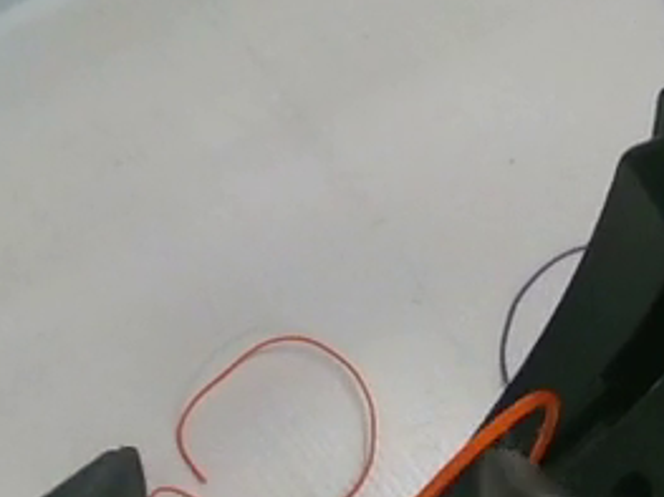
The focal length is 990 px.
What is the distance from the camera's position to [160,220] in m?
0.471

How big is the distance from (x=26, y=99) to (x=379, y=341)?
0.674 feet

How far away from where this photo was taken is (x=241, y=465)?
0.430 metres

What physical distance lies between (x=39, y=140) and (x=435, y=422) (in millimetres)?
230

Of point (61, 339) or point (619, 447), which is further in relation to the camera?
point (61, 339)

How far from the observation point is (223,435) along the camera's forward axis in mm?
434

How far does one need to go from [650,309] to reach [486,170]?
365 millimetres

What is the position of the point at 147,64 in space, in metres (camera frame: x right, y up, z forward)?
(-0.092, 0.091, 0.505)

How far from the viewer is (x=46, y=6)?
1.661ft

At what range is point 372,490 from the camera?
437 mm

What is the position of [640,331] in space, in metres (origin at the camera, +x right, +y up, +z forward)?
(0.050, -0.014, 0.162)

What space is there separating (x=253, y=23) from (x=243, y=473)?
0.772 feet

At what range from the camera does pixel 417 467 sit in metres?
0.446

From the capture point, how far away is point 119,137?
485 millimetres

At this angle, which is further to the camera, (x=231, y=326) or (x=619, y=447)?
(x=231, y=326)

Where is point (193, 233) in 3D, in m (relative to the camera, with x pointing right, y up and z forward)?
(-0.066, 0.006, 0.472)

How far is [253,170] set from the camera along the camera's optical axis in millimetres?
492

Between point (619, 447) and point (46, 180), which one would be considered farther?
point (46, 180)

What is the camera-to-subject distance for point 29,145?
0.473 metres

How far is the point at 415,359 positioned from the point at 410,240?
62mm

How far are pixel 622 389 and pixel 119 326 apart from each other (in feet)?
1.017
